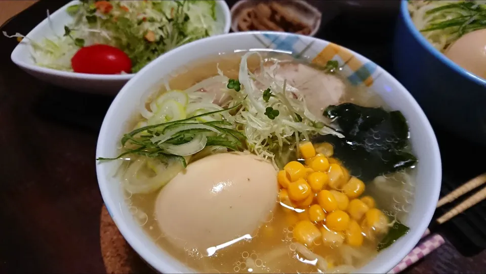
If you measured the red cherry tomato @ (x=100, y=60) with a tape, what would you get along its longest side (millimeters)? Lengthwise, the red cherry tomato @ (x=100, y=60) comes in at around 33 mm.
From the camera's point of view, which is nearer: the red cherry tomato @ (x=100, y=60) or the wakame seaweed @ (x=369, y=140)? Out of the red cherry tomato @ (x=100, y=60) and the wakame seaweed @ (x=369, y=140), closest to the camera is the wakame seaweed.
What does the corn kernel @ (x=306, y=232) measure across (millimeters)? In reality, the corn kernel @ (x=306, y=232) is 9 mm wide.
